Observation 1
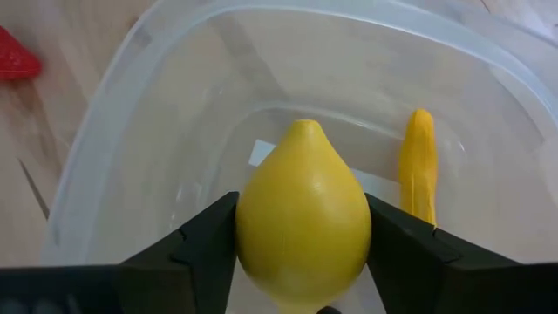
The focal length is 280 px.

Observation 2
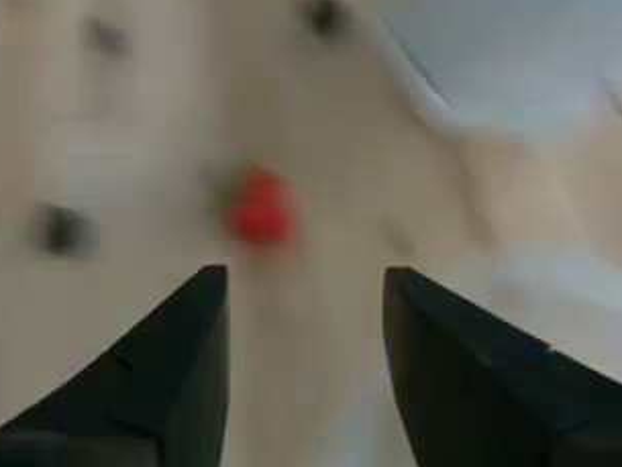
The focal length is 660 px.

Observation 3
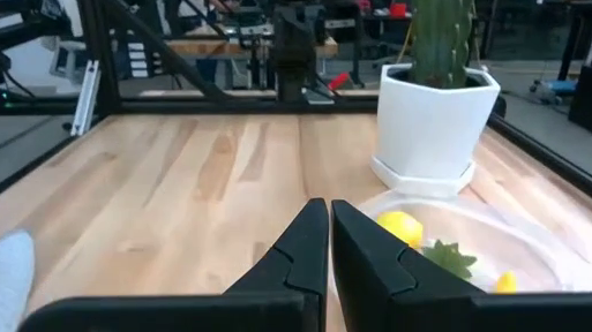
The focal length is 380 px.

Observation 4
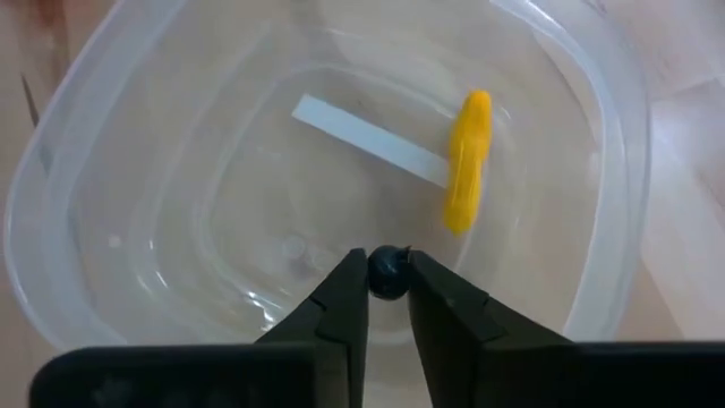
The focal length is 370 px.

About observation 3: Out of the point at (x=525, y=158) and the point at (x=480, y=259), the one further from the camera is the point at (x=525, y=158).
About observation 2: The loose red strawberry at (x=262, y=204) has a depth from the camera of 0.30m.
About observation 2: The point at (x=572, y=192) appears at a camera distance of 0.34m.
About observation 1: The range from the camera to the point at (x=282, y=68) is 0.14m.
